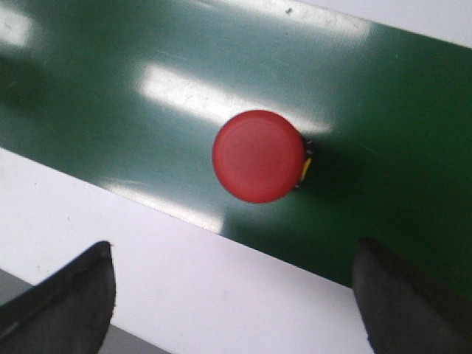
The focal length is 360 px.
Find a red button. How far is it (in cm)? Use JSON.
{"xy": [258, 147], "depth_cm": 13.0}
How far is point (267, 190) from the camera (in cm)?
13.1
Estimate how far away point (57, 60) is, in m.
0.245
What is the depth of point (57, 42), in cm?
24.4
